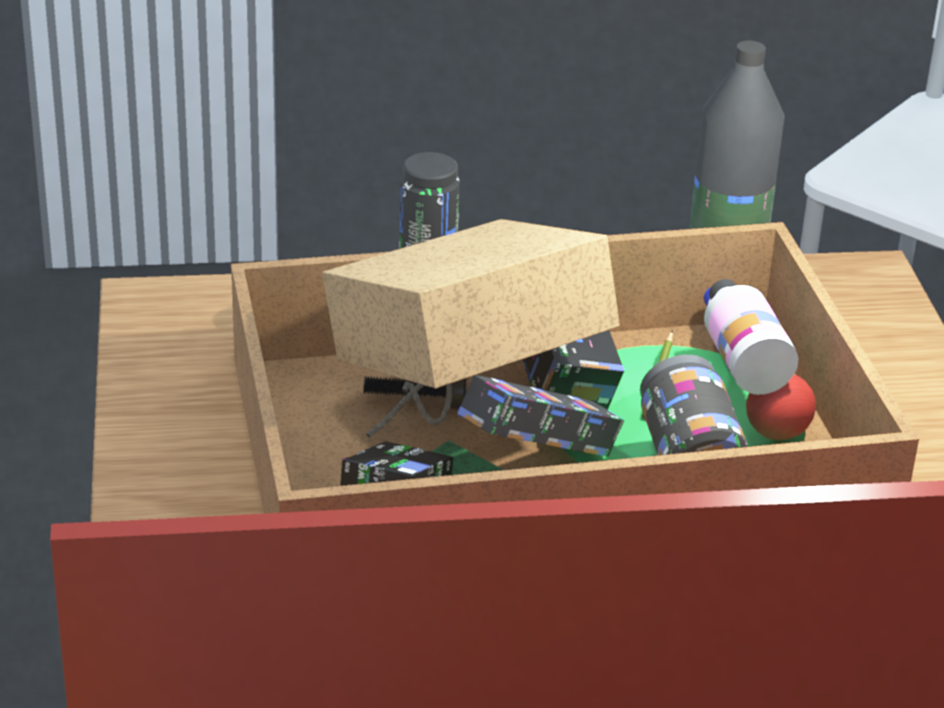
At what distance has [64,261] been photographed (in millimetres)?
3768

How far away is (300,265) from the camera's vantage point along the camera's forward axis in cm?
216.5

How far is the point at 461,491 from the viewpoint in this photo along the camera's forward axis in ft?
6.152

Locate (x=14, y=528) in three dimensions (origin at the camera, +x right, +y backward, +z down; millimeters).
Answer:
(-694, -3165, 265)

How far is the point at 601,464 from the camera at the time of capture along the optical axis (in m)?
1.900

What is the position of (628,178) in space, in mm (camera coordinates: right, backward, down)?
(309, -4130, -347)

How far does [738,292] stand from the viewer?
2102mm

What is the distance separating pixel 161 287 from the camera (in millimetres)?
2343

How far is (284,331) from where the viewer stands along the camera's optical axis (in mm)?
2208

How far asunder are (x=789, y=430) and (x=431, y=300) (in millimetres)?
408

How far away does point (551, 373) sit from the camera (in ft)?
6.868

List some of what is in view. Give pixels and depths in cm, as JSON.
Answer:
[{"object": "jar", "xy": [689, 407], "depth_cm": 199.7}, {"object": "bottle", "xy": [749, 337], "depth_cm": 203.9}]

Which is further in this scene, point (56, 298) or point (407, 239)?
point (56, 298)

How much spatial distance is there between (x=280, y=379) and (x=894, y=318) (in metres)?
0.694

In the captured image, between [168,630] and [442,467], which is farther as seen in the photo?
[442,467]

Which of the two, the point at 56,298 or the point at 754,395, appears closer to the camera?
the point at 754,395

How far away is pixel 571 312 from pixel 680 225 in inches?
79.12

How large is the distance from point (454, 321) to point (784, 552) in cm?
38.8
